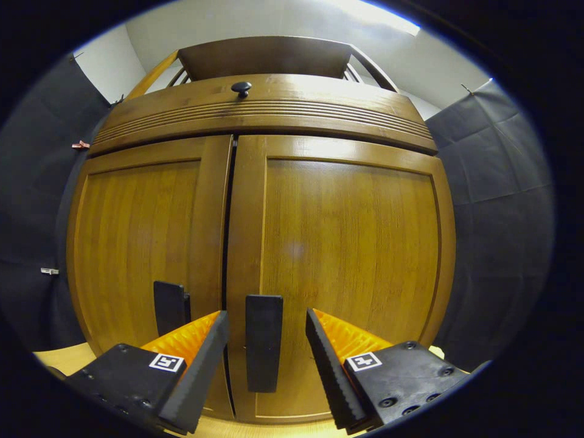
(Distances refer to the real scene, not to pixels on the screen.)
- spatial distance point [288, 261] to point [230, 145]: 150 millimeters
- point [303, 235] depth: 181 millimeters
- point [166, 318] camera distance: 128 millimeters
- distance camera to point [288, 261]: 176 millimeters
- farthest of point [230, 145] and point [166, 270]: point [230, 145]
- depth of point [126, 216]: 165 millimeters
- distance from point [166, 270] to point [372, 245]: 213 millimeters
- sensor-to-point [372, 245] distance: 185 millimeters
